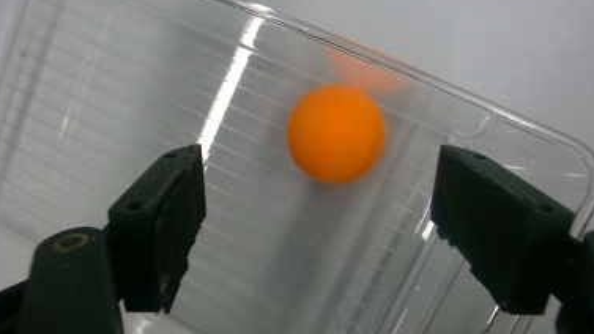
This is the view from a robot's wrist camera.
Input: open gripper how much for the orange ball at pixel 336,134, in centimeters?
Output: 3.7 centimeters, roughly.
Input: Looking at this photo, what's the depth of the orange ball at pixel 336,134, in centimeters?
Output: Roughly 12.1 centimeters.
